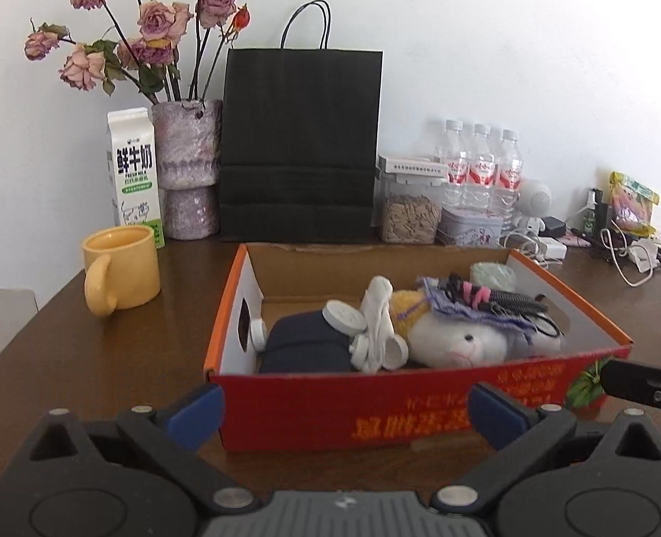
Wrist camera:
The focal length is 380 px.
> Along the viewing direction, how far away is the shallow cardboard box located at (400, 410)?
221 millimetres
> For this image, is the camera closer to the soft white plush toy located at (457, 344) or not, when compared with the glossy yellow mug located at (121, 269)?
yep
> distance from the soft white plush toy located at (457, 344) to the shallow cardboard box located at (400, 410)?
74 millimetres
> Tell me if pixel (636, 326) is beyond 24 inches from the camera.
nope
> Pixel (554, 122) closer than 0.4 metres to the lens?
nope
